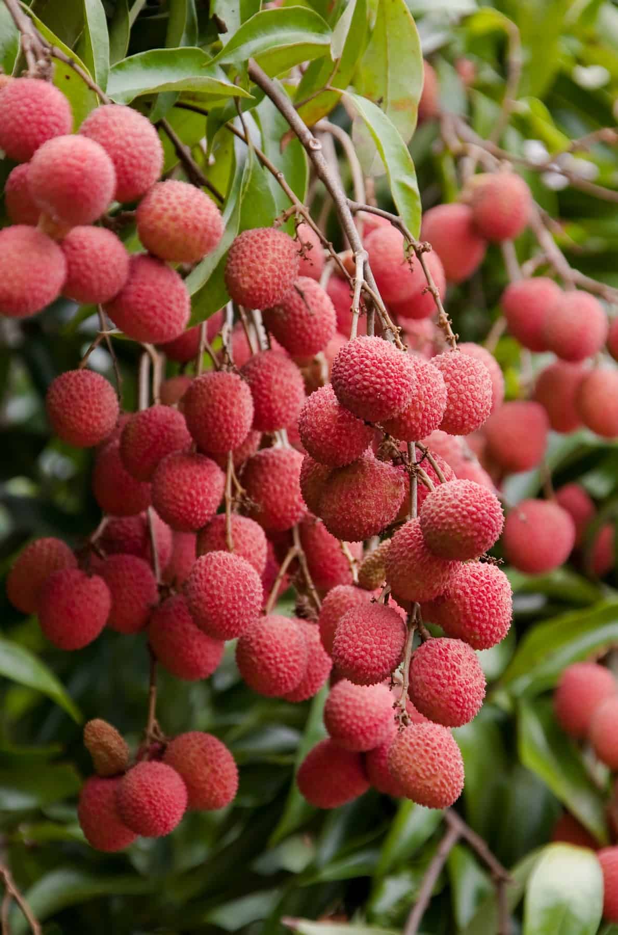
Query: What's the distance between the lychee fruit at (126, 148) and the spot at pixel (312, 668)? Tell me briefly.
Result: 9.6in
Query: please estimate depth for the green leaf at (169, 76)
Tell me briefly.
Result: Somewhere near 24.8in.
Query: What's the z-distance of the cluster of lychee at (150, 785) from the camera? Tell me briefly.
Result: About 26.7in from the camera.
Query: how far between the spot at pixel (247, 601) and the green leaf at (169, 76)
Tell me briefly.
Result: About 8.2in.
